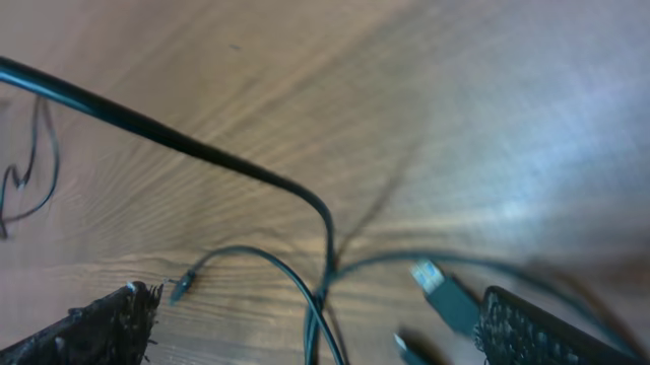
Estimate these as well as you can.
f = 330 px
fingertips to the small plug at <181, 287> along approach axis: 15.0 cm
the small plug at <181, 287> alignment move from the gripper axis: left 12.4 cm and down 13.3 cm
